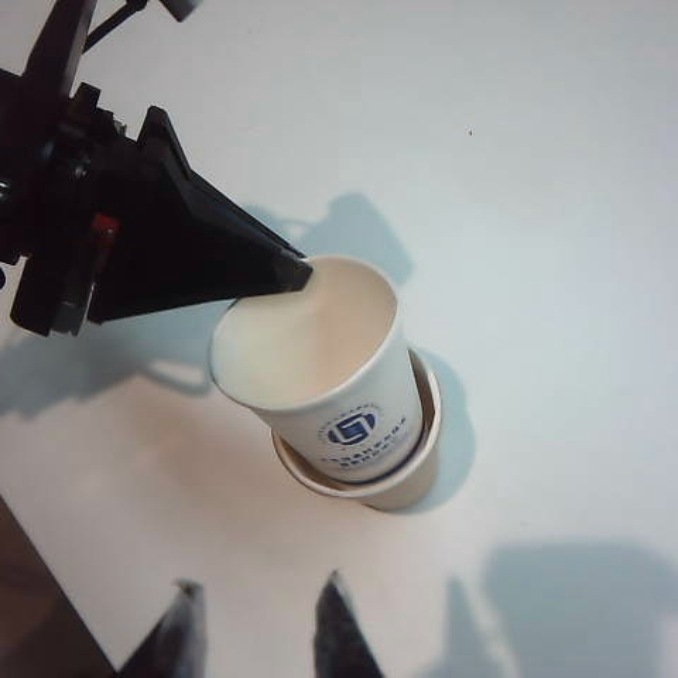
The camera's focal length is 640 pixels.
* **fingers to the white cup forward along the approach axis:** 15.3 cm
